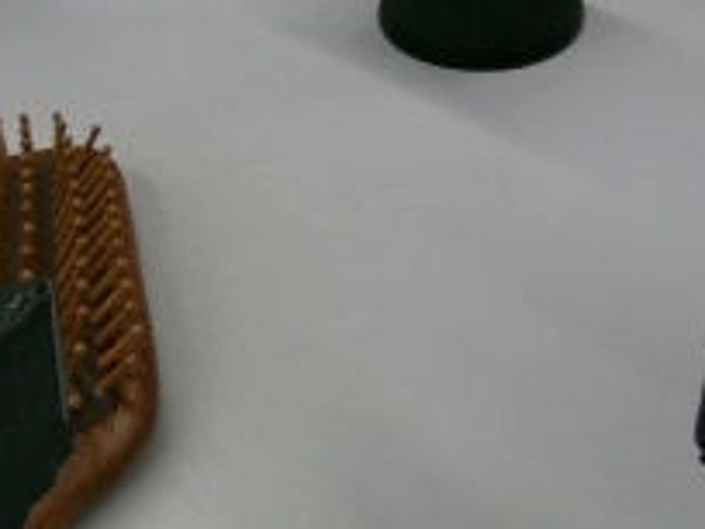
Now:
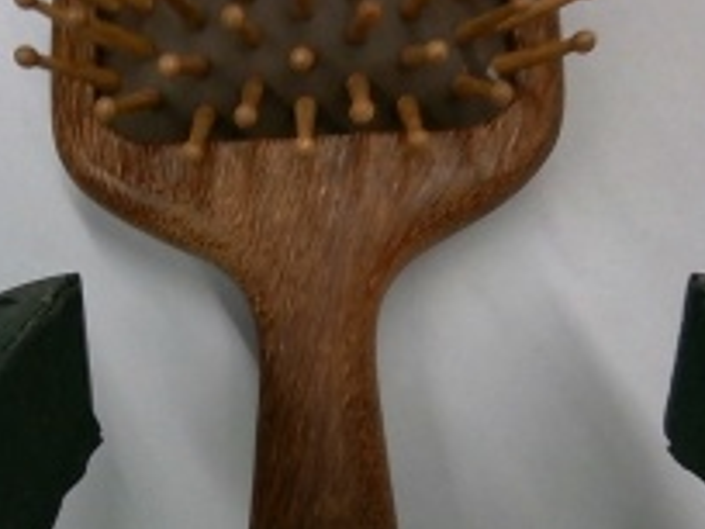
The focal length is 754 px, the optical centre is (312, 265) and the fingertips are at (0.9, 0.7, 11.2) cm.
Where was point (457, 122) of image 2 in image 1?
[79, 427]
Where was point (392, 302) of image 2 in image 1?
out of view
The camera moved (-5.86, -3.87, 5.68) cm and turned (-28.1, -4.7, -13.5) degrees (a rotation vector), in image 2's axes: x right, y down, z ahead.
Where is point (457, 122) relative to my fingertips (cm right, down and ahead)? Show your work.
Same point in image 1: (79, 427)
Lens distortion: small
Without the rotation = (79, 427) rotated by (28.1, 4.7, 13.5) degrees = (152, -1)
Disparity in x = 152 - 457 = -305 px
Pixels from centre = 152 - 312 = -160 px
Depth = (focal length * move right - pixels from centre * move ahead) / disparity = (754 * (-5.86) - (-160) * 5.68) / (-305) = (-4418.44 - (-908.8)) / (-305) = -3509.64 / (-305) = 11.5 cm
Right of the camera = (x - centre x) * depth / focal length = (457 - 312) * 11.5 / 754 = 2.2 cm
Down from the camera = (y - centre y) * depth / focal length = (122 - 265) * 11.5 / 754 = -2.2 cm
Offset = (right, down, depth) - fingertips = (2.2, -2.2, 11.5) - (0.9, 0.7, 11.2) = (1.3, -2.9, 0.3) cm
Is that point where the fingertips would close? no
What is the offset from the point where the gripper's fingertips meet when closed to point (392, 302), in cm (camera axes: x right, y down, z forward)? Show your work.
Same point in image 1: out of view, so can't triangulate
Depth by eye: about 12.5 cm
Right of the camera = (x - centre x) * depth / focal length = (392 - 312) * 12.5 / 754 = 1.3 cm
Down from the camera = (y - centre y) * depth / focal length = (302 - 265) * 12.5 / 754 = 0.6 cm
Offset = (right, down, depth) - fingertips = (1.3, 0.6, 12.5) - (0.9, 0.7, 11.2) = (0.4, -0.1, 1.3) cm
Is that point where the fingertips would close? maybe
